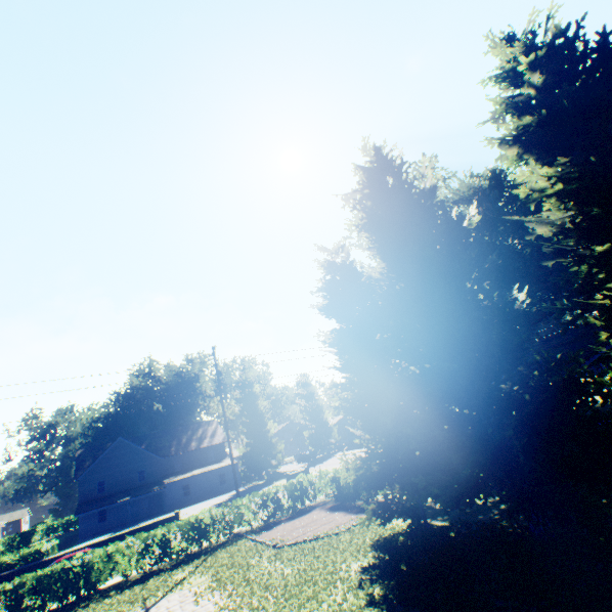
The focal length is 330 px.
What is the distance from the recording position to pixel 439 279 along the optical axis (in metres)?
10.0

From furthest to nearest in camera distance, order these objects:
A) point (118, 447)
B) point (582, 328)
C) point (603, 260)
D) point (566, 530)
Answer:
point (118, 447), point (582, 328), point (566, 530), point (603, 260)

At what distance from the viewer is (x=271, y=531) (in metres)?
17.8

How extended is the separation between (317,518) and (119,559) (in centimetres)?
1038

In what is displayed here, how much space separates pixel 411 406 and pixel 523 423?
325 centimetres

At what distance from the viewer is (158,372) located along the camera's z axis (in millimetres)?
70630

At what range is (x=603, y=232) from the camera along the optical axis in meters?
6.86

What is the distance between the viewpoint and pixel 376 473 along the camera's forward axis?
1223cm

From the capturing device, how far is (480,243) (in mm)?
27616

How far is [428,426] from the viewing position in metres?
10.3

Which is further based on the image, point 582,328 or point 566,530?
point 582,328

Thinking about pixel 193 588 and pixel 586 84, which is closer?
pixel 586 84

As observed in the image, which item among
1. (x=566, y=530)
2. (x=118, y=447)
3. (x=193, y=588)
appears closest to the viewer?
(x=566, y=530)

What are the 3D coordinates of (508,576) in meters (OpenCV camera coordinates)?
(4.64, 6.22, 7.63)

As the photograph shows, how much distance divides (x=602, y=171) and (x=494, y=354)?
5261mm

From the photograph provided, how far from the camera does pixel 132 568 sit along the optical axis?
55.5 feet

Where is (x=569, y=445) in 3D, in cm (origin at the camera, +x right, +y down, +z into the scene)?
(582, 309, 733)

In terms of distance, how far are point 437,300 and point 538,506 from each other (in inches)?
215

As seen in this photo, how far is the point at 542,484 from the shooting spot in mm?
8715

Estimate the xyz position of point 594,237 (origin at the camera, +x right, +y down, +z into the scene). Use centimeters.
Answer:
(608, -144, 696)

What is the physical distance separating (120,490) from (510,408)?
53.1m

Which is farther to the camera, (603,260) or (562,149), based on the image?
(562,149)

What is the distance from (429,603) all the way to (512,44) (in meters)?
14.1
